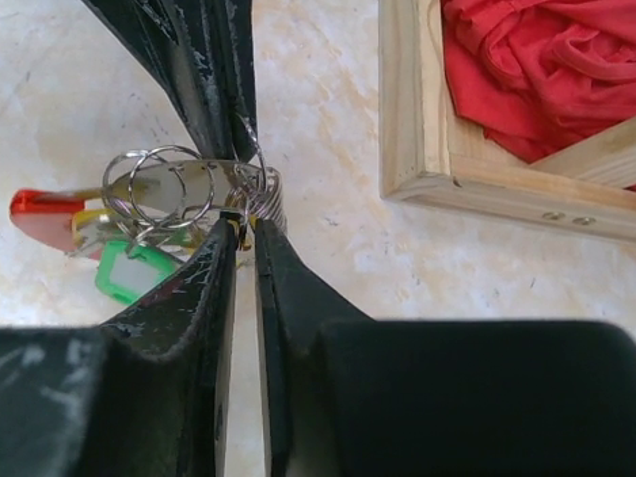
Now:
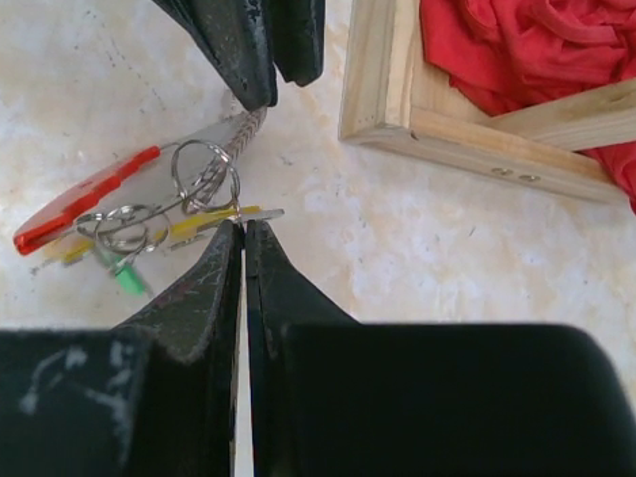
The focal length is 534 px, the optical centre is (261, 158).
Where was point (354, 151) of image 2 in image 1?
[398, 207]
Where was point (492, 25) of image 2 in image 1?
[518, 73]
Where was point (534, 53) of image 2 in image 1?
[565, 94]
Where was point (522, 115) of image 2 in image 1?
[564, 155]
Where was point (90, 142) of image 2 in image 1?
hidden
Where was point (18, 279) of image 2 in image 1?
hidden
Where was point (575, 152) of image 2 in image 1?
[627, 189]
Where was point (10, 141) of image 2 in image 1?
hidden
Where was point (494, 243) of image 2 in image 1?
[558, 294]
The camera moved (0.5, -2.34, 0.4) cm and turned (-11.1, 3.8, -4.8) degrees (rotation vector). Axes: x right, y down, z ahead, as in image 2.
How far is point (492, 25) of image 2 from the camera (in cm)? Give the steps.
Match in image 1: (518, 73)
Lens distortion: small
With the camera's turn undone = (518, 73) rotated by (11.1, -3.8, 4.8) degrees = (497, -12)
Parallax in y = -12 - 25 = -37 px
Pixels from centre = -12 - 158 = -170 px
Depth = (focal length × move down - pixels from centre × move ahead) / parallax = (534 × (-2.34) - (-170) × 0.4) / (-37) = (-1249.56 - (-68)) / (-37) = -1181.56 / (-37) = 31.9 cm
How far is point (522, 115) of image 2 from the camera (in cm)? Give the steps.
Match in image 1: (564, 155)
Lens distortion: small
With the camera's turn undone = (564, 155) rotated by (11.1, -3.8, 4.8) degrees = (526, 76)
Parallax in y = 76 - 115 = -39 px
Pixels from centre = 76 - 158 = -82 px
Depth = (focal length × move down - pixels from centre × move ahead) / parallax = (534 × (-2.34) - (-82) × 0.4) / (-39) = (-1249.56 - (-32.8)) / (-39) = -1216.76 / (-39) = 31.2 cm
